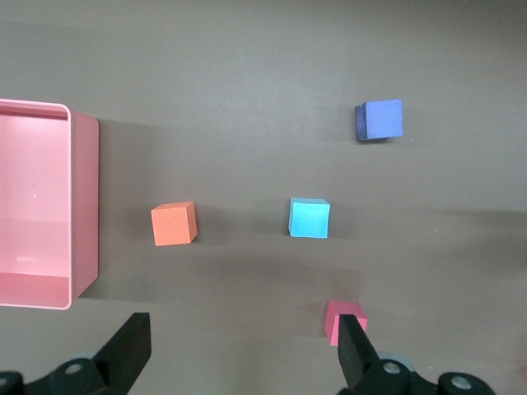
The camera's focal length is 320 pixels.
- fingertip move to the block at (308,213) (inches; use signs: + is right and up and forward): [+3.1, +0.4, +14.5]
